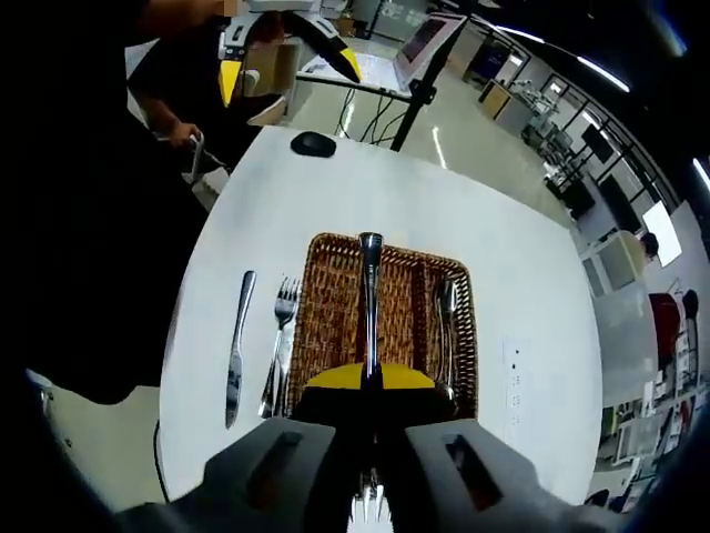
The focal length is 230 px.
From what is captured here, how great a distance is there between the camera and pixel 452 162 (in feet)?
7.138

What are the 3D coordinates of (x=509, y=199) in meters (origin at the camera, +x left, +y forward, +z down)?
(-0.454, 0.636, -0.193)

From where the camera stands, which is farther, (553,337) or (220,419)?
(553,337)

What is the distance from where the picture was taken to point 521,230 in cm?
58.5

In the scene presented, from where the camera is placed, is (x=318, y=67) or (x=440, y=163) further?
(x=440, y=163)

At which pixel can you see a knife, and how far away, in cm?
[236,351], 26.0 cm

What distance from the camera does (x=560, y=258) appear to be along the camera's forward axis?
620 millimetres

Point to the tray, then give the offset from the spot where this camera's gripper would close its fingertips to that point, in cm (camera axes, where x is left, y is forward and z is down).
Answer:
[330,300], offset (6.5, 19.7, 0.2)

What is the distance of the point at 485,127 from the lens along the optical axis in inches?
126.70

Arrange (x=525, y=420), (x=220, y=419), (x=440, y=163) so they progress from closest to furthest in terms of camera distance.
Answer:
(x=220, y=419) < (x=525, y=420) < (x=440, y=163)

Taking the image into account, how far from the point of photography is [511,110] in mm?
3249

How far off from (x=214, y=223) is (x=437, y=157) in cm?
226.2

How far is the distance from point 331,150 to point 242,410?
1.658 ft

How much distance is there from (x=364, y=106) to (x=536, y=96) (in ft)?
14.240

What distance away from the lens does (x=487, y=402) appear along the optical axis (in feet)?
1.067

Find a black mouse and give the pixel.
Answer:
(313, 144)

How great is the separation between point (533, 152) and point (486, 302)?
520.0 cm

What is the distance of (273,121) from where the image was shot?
87.0cm

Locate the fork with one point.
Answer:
(369, 289)

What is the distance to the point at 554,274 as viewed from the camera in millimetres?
558

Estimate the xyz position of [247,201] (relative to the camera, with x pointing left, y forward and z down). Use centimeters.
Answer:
(21.2, 36.8, -10.2)
